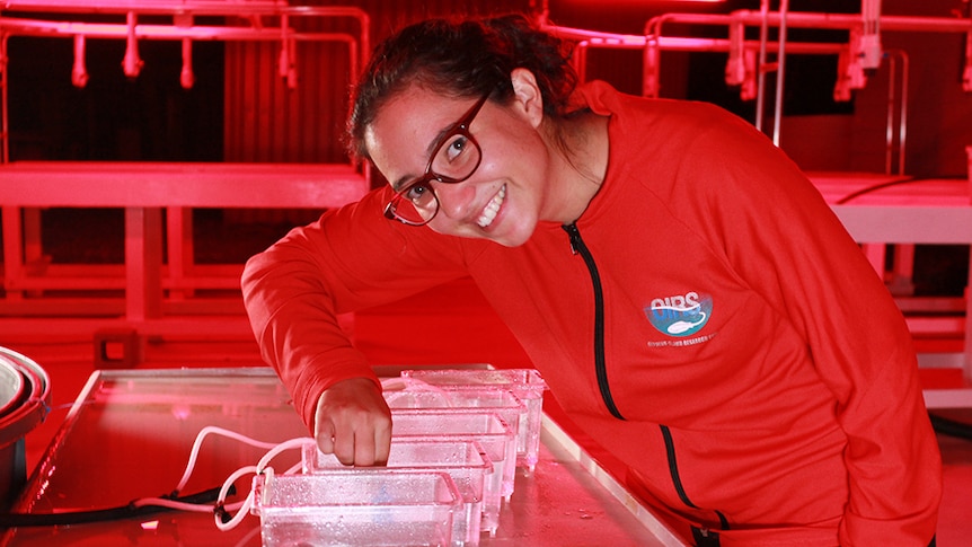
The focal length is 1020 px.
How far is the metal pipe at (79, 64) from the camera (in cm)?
359.4
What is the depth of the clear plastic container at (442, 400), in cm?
113.7
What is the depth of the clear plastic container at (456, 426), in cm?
104.3
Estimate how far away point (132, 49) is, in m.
3.408
